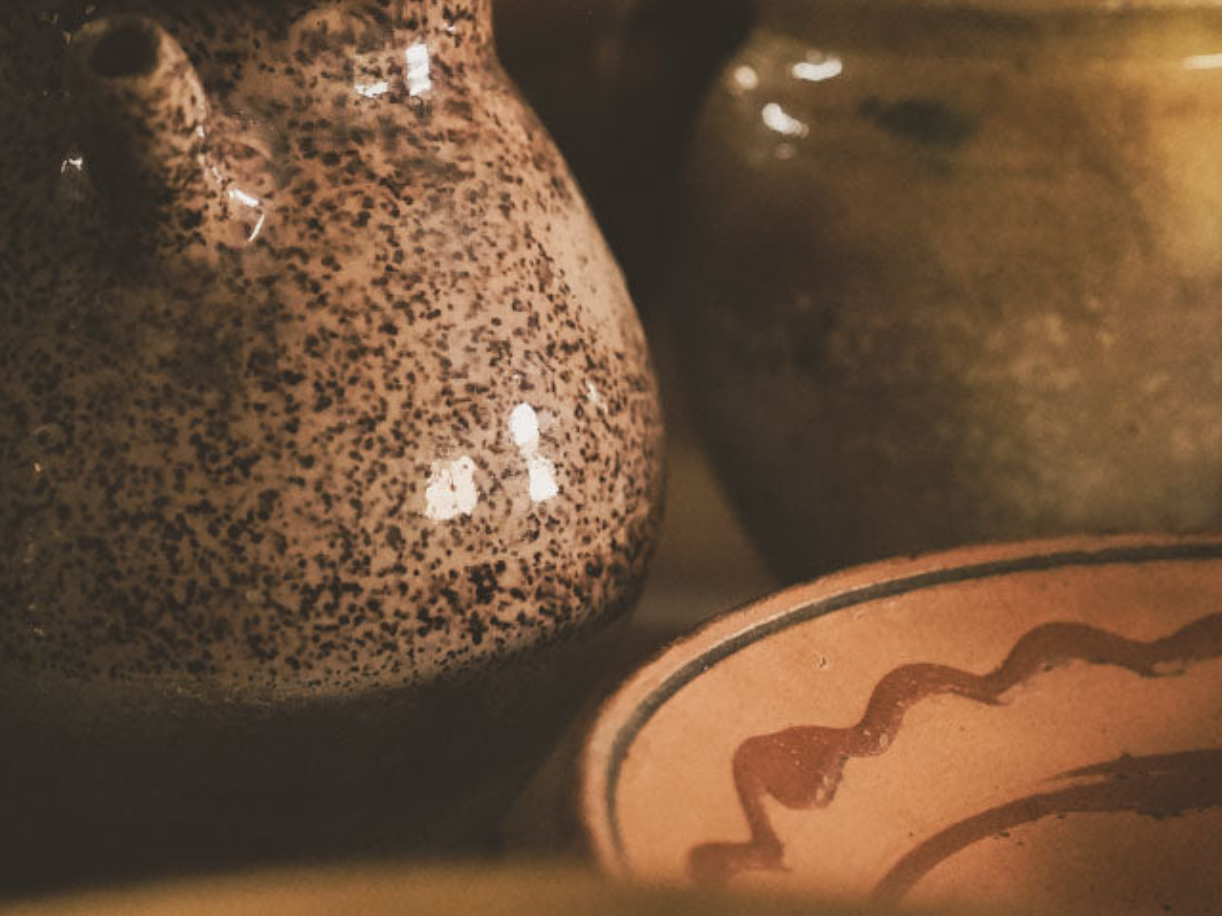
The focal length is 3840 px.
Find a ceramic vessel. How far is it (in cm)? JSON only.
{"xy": [224, 324], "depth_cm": 76.8}
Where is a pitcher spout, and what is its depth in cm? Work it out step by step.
Location: (148, 132)
Edges: (100, 20), (196, 247)
Apparent size = √((196 − 100)² + (247 − 20)²) = 246 px
Real size ≈ 4.8 cm
Depth = focal length × real size ÷ apparent size = 3840 × 4.8 ÷ 246 = 74.9 cm
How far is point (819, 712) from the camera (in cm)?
78.5
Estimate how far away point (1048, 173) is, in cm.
88.9
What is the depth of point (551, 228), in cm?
82.0
